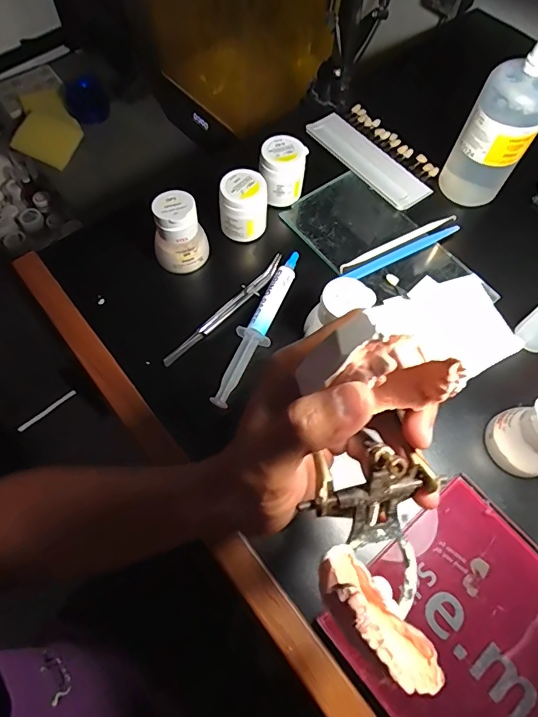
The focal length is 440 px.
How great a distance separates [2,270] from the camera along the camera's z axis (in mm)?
1381

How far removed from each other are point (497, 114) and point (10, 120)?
2.765ft

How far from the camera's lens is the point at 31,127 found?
0.728m

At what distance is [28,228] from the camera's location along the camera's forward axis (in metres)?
0.838

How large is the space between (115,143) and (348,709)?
0.848 metres

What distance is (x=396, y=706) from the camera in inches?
11.10

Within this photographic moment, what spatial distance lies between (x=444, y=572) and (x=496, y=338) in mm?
196

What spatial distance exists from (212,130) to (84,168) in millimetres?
257

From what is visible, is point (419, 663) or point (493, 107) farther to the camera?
point (493, 107)

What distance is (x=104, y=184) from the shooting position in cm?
83.0

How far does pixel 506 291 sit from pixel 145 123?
2.120 ft

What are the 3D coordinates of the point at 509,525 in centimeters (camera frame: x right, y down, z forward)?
(16.9, 11.7, 32.9)

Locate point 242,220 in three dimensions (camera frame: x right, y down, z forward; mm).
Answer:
(-25, -128, 403)

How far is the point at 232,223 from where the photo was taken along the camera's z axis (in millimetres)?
406

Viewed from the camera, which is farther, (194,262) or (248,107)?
(248,107)

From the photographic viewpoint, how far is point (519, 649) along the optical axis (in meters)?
0.302

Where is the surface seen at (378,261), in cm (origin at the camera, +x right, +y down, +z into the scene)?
(10.2, -9.2, 41.8)

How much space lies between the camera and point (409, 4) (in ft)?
2.065

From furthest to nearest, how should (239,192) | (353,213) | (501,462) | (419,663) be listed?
1. (353,213)
2. (239,192)
3. (501,462)
4. (419,663)

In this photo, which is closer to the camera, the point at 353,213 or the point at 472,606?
the point at 472,606

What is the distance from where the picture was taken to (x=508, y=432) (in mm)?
339

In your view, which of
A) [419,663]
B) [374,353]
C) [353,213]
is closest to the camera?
[374,353]

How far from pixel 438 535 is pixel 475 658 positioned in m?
0.073
